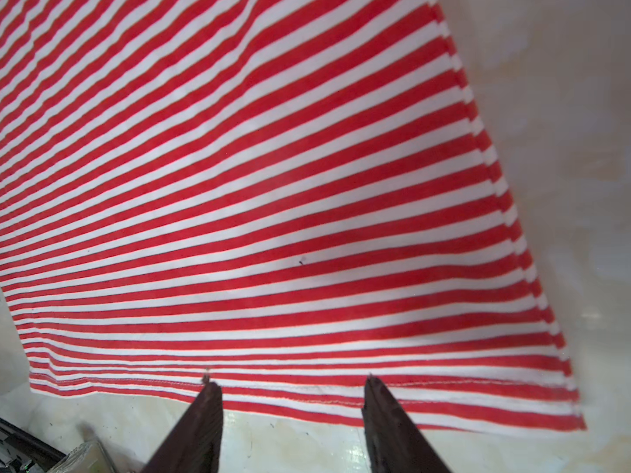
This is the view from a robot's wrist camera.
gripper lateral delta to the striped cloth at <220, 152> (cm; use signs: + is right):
-3.1
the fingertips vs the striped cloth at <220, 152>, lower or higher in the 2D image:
lower
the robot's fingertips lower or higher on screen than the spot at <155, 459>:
higher
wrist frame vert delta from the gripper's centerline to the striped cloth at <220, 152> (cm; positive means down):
-5.7
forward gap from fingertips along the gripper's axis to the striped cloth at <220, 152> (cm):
7.2
